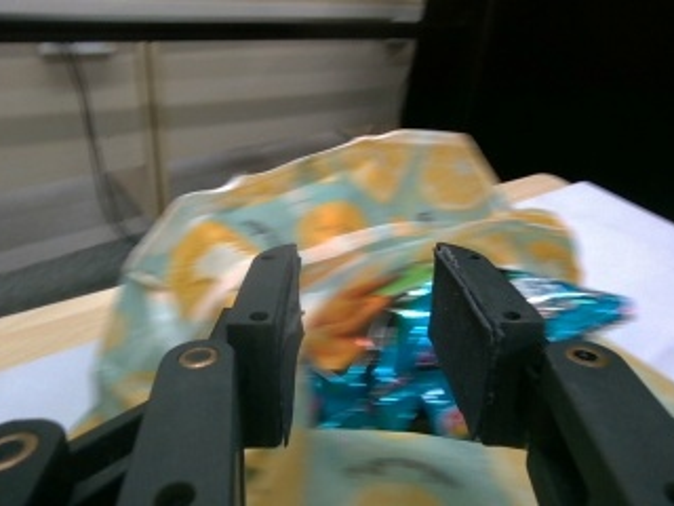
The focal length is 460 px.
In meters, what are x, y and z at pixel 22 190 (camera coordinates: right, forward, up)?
(-0.847, 1.195, 0.167)

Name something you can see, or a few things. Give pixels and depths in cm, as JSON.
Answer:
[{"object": "blue packet", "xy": [382, 370], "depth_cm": 16.3}]

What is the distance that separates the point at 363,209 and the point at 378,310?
0.172ft

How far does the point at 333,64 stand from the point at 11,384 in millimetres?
1590

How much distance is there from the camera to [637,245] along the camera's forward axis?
57.2cm

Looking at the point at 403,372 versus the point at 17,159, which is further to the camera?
the point at 17,159

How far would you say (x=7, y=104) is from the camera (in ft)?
3.511

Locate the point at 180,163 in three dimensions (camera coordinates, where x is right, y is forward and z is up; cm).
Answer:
(-51.3, 147.5, 29.2)

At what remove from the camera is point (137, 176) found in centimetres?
139.9

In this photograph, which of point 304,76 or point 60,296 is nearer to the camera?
point 60,296

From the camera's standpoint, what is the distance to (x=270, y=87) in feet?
5.077

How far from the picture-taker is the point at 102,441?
62 millimetres

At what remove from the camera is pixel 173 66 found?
4.252 feet

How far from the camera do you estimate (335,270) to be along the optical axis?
0.182 metres

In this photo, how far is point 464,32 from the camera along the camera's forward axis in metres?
1.337

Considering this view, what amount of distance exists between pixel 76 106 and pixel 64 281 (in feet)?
1.597

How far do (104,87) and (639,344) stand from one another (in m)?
1.290
